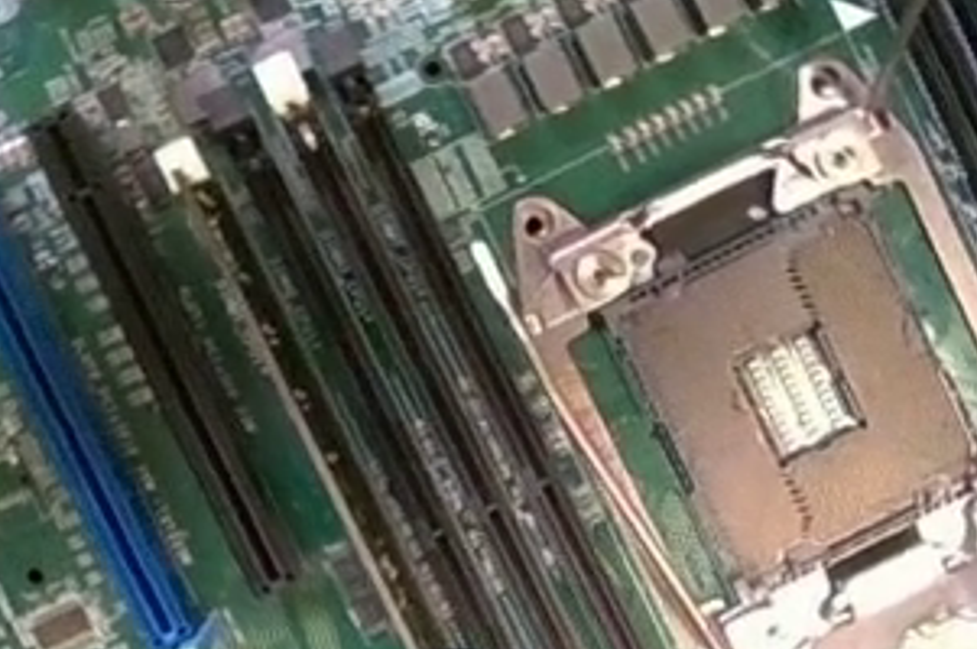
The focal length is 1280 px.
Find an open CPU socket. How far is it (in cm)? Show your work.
Location: (800, 400)
Endpoints: (692, 183), (912, 628)
Span in pixels = sqrt((912 - 692)**2 + (628 - 183)**2) = 496 px
Actual span ~ 8.5 cm
Depth = focal length * actual span / span in pixels = 1280 * 8.5 / 496 = 21.9 cm
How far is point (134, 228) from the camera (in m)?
0.222
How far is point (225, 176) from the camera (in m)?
0.222
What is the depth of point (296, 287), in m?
0.222
